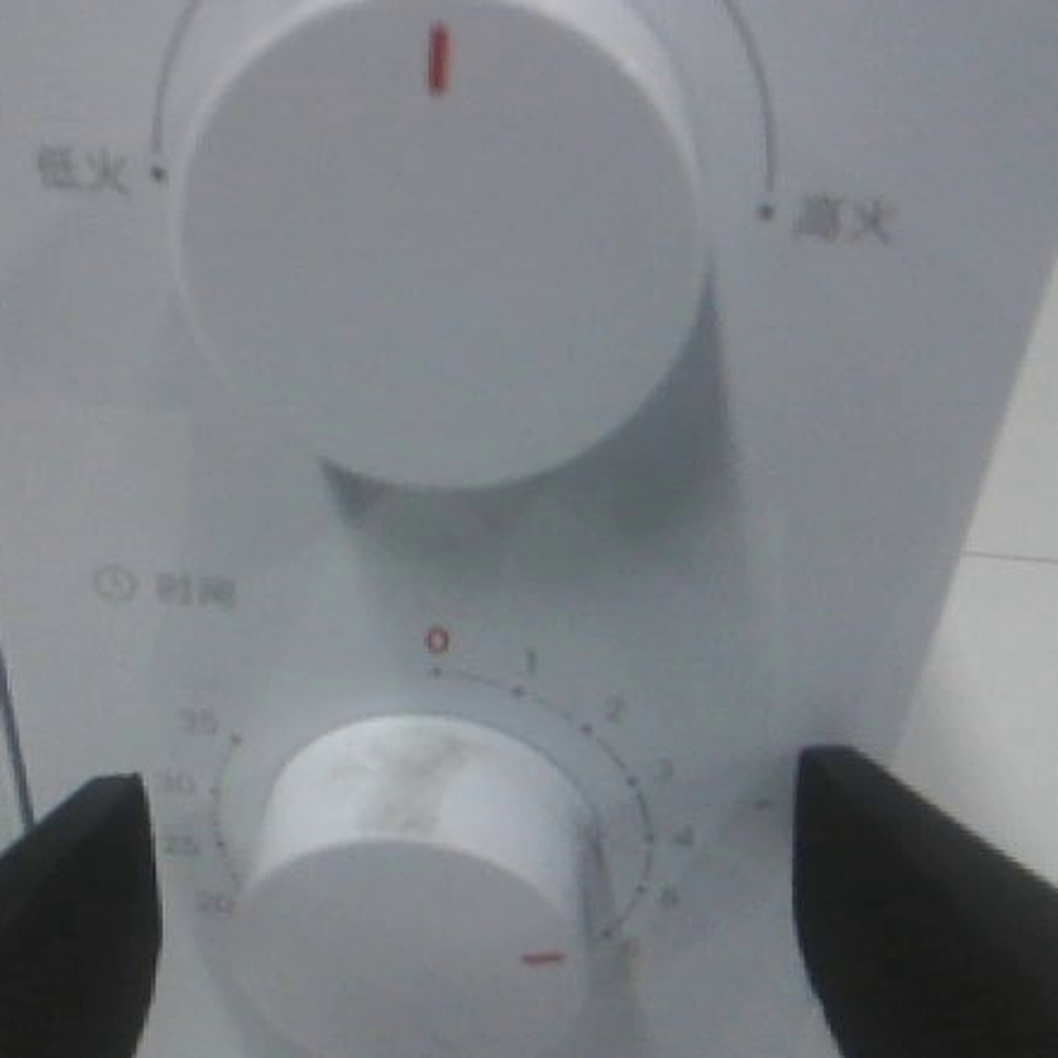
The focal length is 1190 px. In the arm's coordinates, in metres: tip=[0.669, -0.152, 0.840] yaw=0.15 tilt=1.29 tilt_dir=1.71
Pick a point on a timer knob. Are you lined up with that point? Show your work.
Timer knob: pixel (417, 889)
Where the gripper would land if it went straight down: (464, 840)
Offset right in the image ≈ -0.005 m
Offset up in the image ≈ -0.007 m
Image right, in the arm's axes = (cos(yaw), sin(yaw)) = (cos(0.15), sin(0.15)) = (0.989, 0.149)
Image up, in the arm's axes = (-sin(yaw), cos(yaw)) = (-0.149, 0.989)
Move = offset right × image right + offset up × image up = -0.005 × (0.989, 0.149) + (-0.007) × (-0.149, 0.989) = (-0.004, -0.008) m
Goal = tip + move = (0.669, -0.152) + (-0.004, -0.008) = (0.665, -0.160) m
Length of the move = √((-0.004)² + (-0.008)²) = 0.009 m
Lined up (within 0.02 m)? 0.009 < 0.02, so yes
